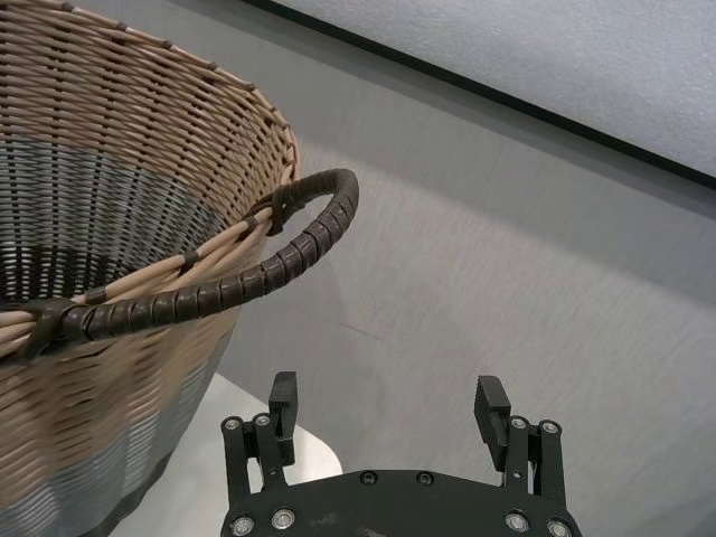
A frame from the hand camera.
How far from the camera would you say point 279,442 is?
135 millimetres
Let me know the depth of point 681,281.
530 millimetres
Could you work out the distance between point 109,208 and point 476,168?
404 millimetres
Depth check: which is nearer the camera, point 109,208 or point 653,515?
Point 109,208
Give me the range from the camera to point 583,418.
623 millimetres
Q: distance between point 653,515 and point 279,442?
800 millimetres
